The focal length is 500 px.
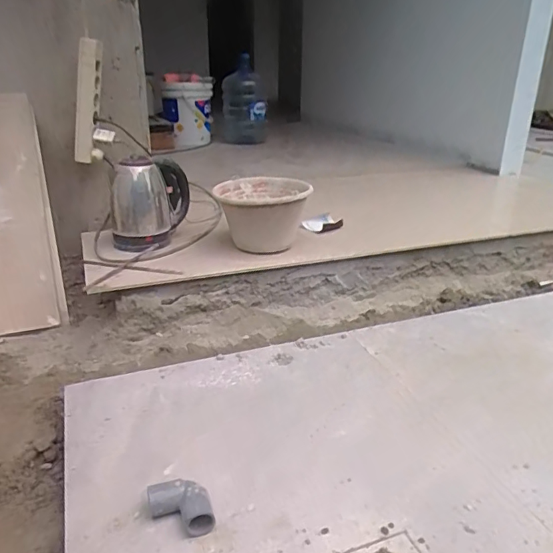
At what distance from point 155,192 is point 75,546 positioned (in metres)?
0.912

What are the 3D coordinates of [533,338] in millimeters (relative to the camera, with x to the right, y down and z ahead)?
(570, 139, 1100)

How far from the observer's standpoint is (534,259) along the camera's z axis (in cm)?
154.3

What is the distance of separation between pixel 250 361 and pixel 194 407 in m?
0.175

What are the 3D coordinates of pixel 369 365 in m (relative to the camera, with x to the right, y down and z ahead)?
(0.186, 0.179, 0.998)

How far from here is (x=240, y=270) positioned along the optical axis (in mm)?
1185

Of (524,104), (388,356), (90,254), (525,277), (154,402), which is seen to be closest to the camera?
(154,402)

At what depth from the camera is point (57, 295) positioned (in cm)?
120.6

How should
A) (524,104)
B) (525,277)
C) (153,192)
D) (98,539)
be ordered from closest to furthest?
(98,539)
(153,192)
(525,277)
(524,104)

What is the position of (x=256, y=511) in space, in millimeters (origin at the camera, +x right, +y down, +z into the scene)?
(-28, 320, 675)

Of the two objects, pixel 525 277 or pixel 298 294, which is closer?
pixel 298 294

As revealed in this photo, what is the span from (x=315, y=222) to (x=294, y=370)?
0.596 meters

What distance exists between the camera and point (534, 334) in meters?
1.117

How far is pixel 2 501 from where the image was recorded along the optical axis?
739 mm

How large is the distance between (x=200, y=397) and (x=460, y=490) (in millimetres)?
446

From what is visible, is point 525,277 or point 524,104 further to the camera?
point 524,104

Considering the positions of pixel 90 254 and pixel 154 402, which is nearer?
pixel 154 402

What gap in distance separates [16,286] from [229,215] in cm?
52.8

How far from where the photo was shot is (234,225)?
1.278 m

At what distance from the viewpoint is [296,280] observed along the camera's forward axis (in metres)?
1.271

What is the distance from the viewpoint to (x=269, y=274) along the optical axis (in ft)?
4.035

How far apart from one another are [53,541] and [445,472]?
0.576 metres

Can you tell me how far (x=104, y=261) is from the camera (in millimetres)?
1180
